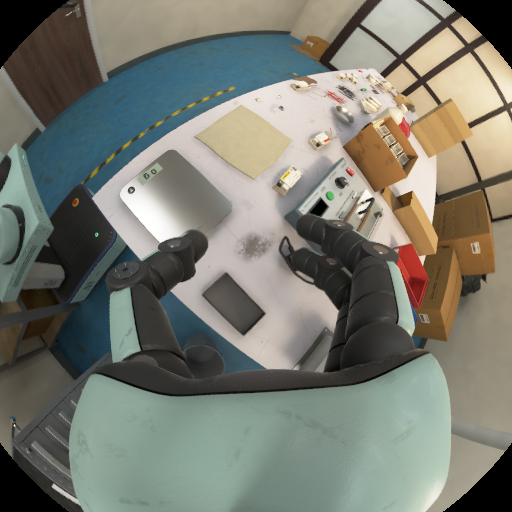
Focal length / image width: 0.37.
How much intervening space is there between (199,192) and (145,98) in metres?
1.68

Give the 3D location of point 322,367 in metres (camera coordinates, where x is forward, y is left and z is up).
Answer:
(0.354, -0.147, -0.246)

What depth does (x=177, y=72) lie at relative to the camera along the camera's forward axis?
3.877ft

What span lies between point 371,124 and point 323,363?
672mm

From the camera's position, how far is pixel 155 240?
362 mm

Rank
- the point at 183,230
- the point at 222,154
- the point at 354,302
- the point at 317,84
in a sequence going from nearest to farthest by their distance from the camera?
1. the point at 354,302
2. the point at 183,230
3. the point at 222,154
4. the point at 317,84

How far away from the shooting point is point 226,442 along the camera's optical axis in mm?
17

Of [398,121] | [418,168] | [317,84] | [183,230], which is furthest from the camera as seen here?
[418,168]

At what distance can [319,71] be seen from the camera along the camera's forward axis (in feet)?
5.87

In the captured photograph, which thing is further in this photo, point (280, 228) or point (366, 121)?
point (366, 121)

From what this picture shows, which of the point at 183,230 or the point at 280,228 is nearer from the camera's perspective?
the point at 183,230

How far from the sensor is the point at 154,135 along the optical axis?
3.576 ft

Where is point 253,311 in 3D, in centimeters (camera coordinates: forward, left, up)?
(40.3, 0.5, -12.0)

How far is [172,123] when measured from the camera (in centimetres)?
113.6

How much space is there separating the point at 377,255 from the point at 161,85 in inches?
84.25

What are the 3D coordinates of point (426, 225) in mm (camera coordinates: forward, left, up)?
(534, -672, 120)

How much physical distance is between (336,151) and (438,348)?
8.947ft

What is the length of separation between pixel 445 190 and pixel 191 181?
386.1 centimetres

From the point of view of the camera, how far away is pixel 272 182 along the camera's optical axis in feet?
1.48

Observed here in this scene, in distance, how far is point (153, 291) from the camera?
9.5 cm

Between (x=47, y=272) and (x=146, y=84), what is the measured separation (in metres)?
1.83

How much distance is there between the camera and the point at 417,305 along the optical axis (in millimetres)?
479

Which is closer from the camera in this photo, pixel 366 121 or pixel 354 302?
pixel 354 302
